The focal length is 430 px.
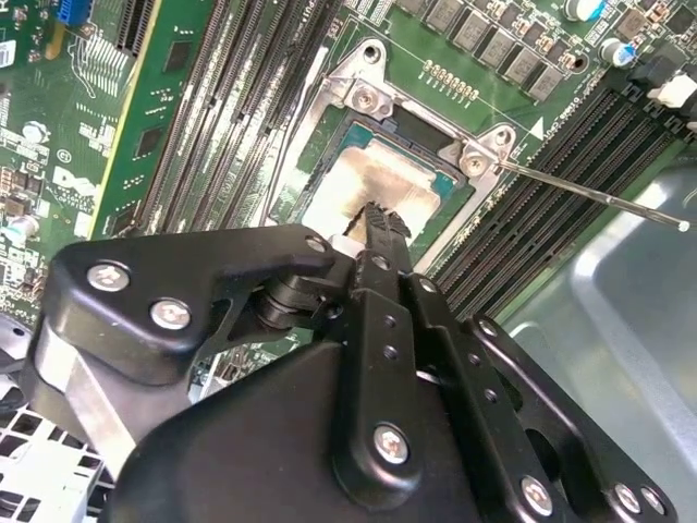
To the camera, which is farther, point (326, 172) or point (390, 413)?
point (326, 172)

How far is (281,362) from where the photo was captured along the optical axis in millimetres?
77

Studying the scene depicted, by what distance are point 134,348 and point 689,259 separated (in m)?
0.171

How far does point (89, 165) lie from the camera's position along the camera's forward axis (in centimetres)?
16.3

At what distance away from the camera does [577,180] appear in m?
0.165

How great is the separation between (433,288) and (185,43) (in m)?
0.103

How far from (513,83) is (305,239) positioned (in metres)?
0.091

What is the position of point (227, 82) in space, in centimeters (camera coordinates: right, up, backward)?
(-4.0, 6.0, -14.4)

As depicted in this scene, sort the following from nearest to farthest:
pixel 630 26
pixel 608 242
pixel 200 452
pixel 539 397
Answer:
pixel 200 452
pixel 539 397
pixel 630 26
pixel 608 242

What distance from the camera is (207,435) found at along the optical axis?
57mm

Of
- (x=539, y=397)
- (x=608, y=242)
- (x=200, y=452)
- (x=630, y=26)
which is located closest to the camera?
(x=200, y=452)

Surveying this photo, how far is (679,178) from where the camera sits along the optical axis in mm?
161

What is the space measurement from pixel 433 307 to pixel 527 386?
30mm

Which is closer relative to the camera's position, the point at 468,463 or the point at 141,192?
the point at 468,463

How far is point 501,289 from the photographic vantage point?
0.195 meters

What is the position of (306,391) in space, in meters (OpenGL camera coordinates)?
(-0.007, -0.022, -0.072)

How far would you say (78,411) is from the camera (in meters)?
0.067

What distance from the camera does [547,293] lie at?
19.4 cm

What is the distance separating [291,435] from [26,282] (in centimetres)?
19.2

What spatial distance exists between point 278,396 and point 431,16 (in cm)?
12.2

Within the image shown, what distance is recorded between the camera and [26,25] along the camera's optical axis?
0.115 m

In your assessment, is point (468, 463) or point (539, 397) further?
point (539, 397)

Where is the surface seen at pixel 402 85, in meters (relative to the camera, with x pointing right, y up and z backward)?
(0.019, 0.059, -0.146)
